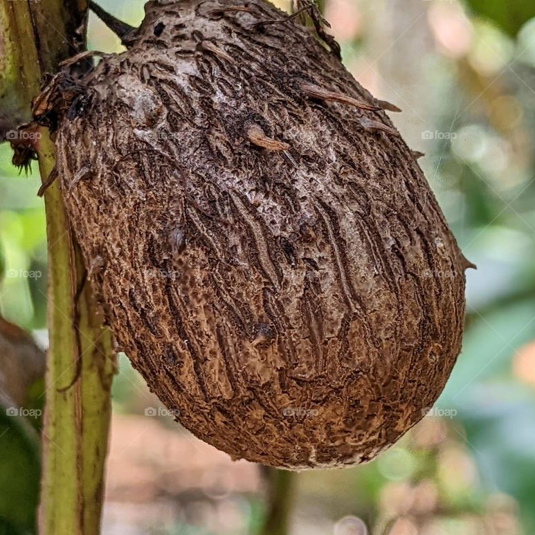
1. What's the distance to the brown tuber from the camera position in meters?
0.189 metres.
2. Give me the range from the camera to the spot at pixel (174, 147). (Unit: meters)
0.193 metres.
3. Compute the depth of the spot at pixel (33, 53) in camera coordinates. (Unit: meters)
0.204 metres.
